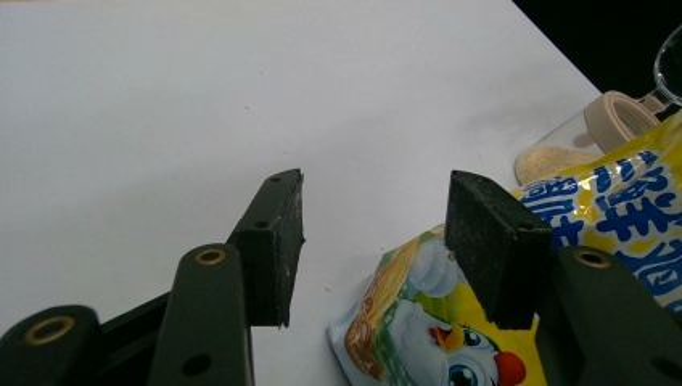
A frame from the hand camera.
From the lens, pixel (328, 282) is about 0.207m away.
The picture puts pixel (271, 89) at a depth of 0.265m.
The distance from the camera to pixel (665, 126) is 0.117m.
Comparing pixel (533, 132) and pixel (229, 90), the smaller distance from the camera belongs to pixel (229, 90).
